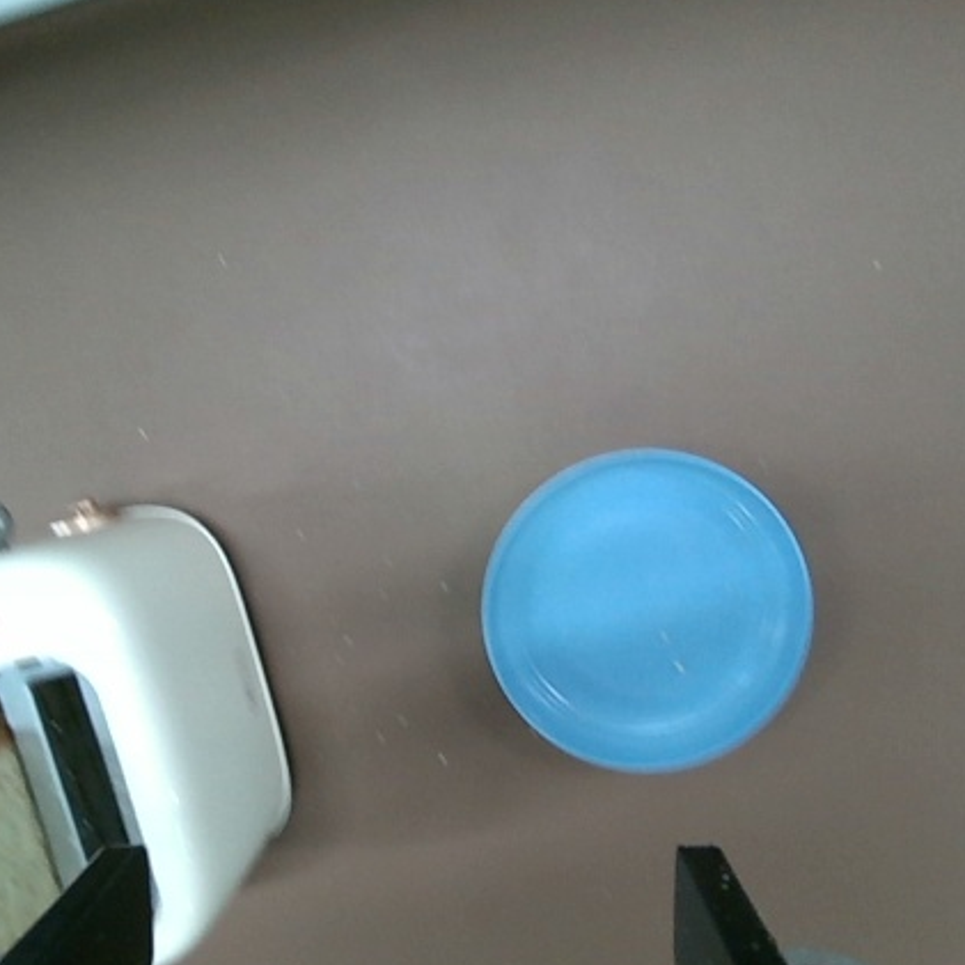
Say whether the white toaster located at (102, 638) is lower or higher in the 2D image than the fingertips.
higher

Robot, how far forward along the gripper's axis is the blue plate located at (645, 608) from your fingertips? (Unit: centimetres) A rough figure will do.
about 39 centimetres

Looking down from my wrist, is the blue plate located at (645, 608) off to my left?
nope

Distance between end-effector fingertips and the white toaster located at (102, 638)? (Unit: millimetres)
about 305 millimetres

